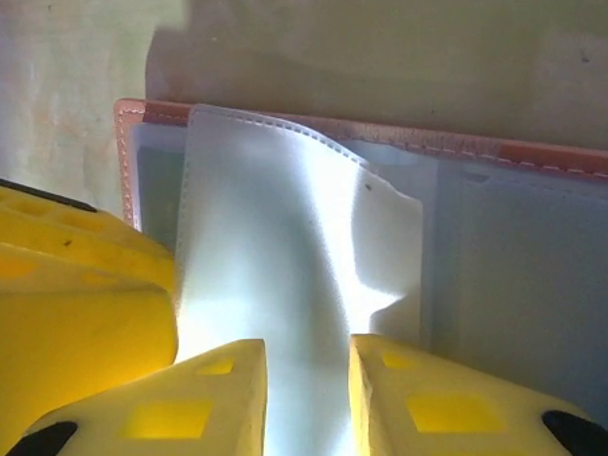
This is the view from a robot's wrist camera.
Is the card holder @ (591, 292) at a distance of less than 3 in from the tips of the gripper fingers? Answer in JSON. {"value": true}
